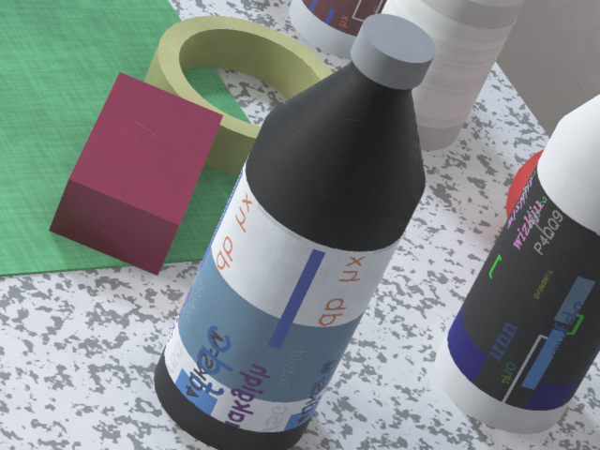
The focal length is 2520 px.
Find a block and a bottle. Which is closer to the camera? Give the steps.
Block: pixel (136, 173), depth ≈ 111.7 cm
Bottle: pixel (300, 248), depth ≈ 98.2 cm
Compare the depths: 98.2 < 111.7
Closer to the camera: bottle
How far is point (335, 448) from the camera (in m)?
1.074
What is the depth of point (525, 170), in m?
1.211
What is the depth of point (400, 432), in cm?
109.7
